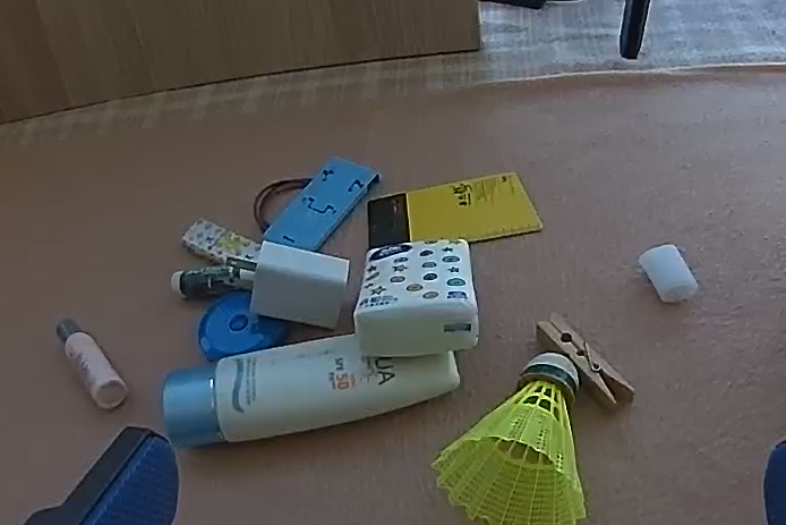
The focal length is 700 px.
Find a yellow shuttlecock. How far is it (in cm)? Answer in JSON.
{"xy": [519, 451], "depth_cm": 25.6}
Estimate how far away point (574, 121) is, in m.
0.451
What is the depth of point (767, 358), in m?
0.316
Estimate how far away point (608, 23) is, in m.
0.536
